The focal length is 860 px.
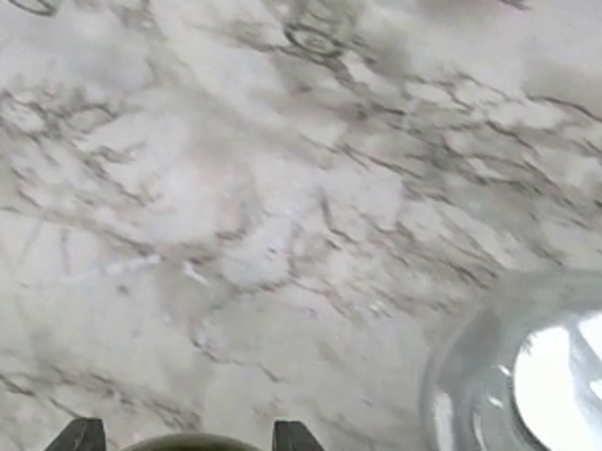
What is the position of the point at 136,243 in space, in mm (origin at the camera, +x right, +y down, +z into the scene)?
(-89, 10, 461)

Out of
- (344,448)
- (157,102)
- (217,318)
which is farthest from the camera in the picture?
(157,102)

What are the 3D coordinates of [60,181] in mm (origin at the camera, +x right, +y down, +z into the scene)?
(-136, -24, 482)

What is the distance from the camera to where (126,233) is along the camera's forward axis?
46.4cm

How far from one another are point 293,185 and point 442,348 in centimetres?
11.2

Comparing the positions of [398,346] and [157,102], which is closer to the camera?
[398,346]

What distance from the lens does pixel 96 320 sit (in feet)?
1.493

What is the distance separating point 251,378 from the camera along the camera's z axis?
428 millimetres

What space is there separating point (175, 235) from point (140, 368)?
7.3 cm

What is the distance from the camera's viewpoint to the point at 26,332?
0.463 m

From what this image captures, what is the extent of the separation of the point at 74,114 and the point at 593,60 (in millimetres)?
273

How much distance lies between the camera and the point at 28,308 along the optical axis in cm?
46.6

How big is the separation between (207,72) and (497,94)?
0.152 m

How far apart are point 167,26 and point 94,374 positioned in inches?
7.74

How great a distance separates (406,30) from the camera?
45.7 centimetres

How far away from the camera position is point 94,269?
1.520 ft

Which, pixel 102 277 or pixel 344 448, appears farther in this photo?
pixel 102 277

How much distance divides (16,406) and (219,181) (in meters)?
0.165

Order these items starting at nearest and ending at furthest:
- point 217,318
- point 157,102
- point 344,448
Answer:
1. point 344,448
2. point 217,318
3. point 157,102

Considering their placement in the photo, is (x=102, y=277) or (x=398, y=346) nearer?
(x=398, y=346)

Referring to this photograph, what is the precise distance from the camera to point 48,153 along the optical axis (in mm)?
488

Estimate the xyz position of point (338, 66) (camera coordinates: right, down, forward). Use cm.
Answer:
(1.8, -8.1, 46.0)

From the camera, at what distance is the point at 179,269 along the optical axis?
1.482ft
